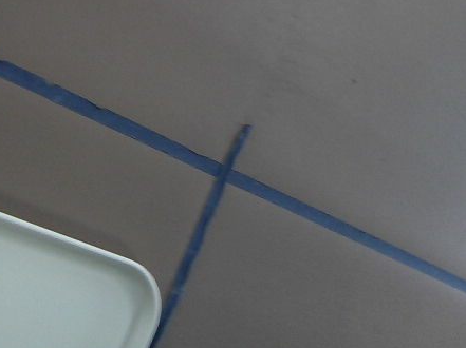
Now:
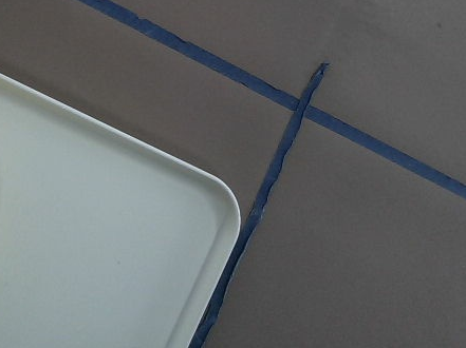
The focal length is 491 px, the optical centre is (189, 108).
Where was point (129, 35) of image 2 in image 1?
[35, 102]
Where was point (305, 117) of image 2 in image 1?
[227, 182]
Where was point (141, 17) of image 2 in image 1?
[48, 81]
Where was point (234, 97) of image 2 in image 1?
[154, 167]
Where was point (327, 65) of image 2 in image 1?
[249, 127]
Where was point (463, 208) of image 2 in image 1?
[373, 260]
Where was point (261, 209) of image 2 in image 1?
[180, 287]
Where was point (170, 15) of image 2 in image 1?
[83, 78]
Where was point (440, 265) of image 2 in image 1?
[353, 319]
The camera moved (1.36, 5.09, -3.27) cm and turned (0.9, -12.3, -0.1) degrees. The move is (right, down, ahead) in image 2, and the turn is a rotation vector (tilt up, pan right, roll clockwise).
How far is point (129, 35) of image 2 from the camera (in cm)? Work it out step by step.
Same point in image 1: (35, 102)
Lens distortion: small
With the camera's turn undone = (35, 102) rotated by (-0.9, 12.3, 0.1) degrees = (145, 110)
Disparity in y = 110 - 35 = 75 px
Pixels from centre = 110 - 108 = 2 px
Depth = (focal length × move down - pixels from centre × move ahead) / disparity = (491 × 5.09 - 2 × (-3.27)) / 75 = (2499.19 - (-6.54)) / 75 = 2505.73 / 75 = 33.4 cm
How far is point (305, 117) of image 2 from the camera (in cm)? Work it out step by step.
Same point in image 1: (227, 182)
Lens distortion: small
With the camera's turn undone = (227, 182) rotated by (-0.9, 12.3, 0.1) degrees = (337, 193)
Disparity in y = 193 - 117 = 76 px
Pixels from centre = 193 - 108 = 85 px
Depth = (focal length × move down - pixels from centre × move ahead) / disparity = (491 × 5.09 - 85 × (-3.27)) / 76 = (2499.19 - (-277.95)) / 76 = 2777.14 / 76 = 36.5 cm
